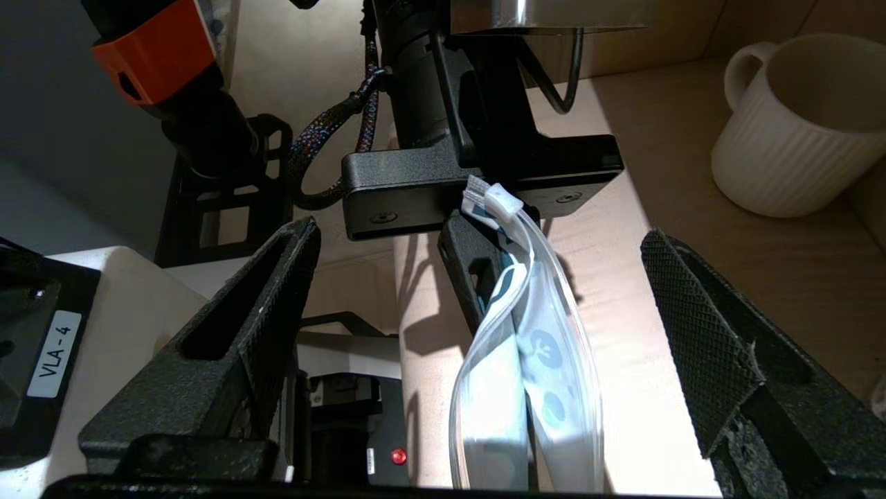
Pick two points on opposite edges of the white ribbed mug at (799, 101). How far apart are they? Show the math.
Physical span ≈ 12.4 cm
Edge pixels: (799, 37), (799, 215)
Span in the image = 215 - 37 = 178 px
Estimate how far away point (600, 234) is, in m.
0.36
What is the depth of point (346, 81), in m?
1.75
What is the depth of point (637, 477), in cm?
27.3
